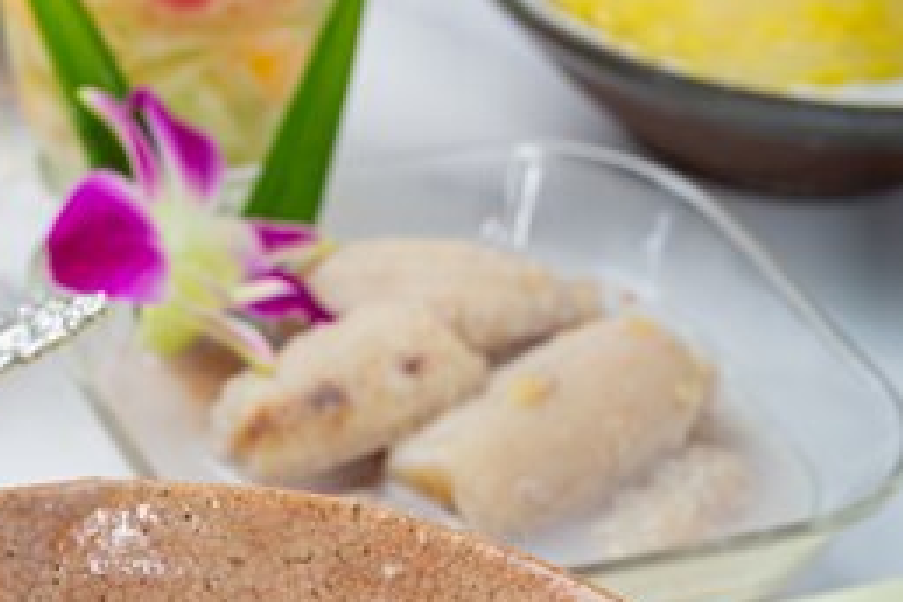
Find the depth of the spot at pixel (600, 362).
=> Around 27.9 inches.
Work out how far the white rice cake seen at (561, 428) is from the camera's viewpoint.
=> Around 27.4 inches.
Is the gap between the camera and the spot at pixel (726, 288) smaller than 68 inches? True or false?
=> True.
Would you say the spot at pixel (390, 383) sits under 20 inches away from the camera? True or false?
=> False.
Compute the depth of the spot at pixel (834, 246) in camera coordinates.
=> Around 31.3 inches.
